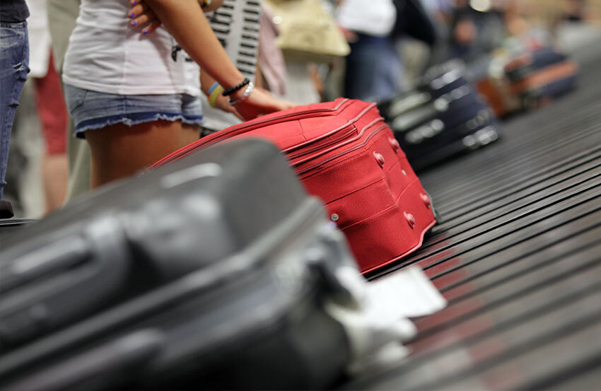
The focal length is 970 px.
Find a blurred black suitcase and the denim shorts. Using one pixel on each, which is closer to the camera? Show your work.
Blurred black suitcase: at (440, 119), depth ≈ 402.6 cm
Denim shorts: at (128, 108), depth ≈ 259.3 cm
Comparison: 259.3 < 402.6
Closer: denim shorts
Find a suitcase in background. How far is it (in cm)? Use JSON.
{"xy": [346, 174], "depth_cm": 236.7}
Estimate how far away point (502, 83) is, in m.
5.347
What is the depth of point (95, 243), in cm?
168.0
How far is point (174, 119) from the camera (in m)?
2.667
